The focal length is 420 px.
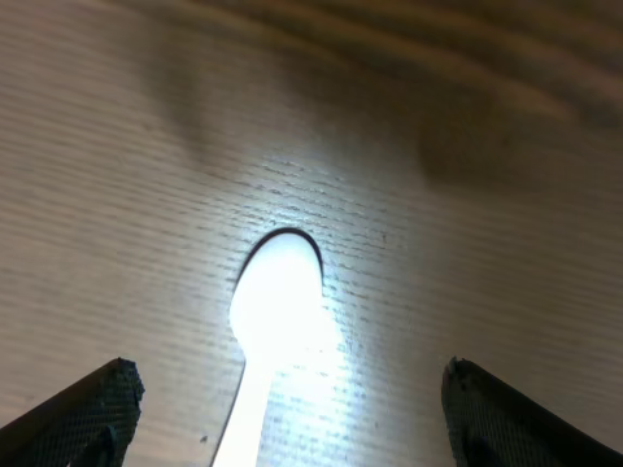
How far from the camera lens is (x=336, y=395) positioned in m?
0.183

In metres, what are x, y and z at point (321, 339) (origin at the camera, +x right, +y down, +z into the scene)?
(0.004, 0.043, 0.173)

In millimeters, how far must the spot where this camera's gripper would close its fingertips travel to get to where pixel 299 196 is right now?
74

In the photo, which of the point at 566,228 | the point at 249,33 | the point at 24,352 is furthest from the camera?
the point at 24,352

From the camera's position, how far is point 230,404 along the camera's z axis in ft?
0.607

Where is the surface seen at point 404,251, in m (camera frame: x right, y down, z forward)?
(0.034, 0.006, 0.159)

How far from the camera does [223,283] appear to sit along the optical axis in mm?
164

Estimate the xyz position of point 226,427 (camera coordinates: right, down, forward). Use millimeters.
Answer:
(-39, 88, 189)

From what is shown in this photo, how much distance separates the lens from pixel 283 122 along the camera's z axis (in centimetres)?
14.3

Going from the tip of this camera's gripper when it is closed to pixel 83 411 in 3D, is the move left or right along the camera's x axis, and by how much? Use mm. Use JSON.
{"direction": "left", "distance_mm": 34}

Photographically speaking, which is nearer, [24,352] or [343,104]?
[343,104]

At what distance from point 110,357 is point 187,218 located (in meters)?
0.076

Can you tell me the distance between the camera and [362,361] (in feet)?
0.578

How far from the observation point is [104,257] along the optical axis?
0.527 ft

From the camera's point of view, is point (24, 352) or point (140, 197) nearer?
point (140, 197)

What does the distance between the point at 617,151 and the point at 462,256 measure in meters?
0.060

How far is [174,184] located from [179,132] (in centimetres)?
1.9

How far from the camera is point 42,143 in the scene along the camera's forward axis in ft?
0.476

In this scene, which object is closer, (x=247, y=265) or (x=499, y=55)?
(x=499, y=55)

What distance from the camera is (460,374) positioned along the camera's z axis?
89mm

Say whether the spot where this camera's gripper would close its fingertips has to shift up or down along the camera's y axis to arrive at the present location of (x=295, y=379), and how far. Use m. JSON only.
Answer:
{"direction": "down", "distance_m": 0.029}

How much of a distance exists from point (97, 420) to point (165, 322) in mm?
96

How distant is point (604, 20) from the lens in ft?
0.433

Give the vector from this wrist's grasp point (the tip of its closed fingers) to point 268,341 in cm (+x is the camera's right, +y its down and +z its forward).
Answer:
(-1.1, 1.0, 7.6)

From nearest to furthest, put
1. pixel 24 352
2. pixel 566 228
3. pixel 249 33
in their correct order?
pixel 249 33, pixel 566 228, pixel 24 352

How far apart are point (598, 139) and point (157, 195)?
153 mm

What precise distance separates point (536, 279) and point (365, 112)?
0.297 ft
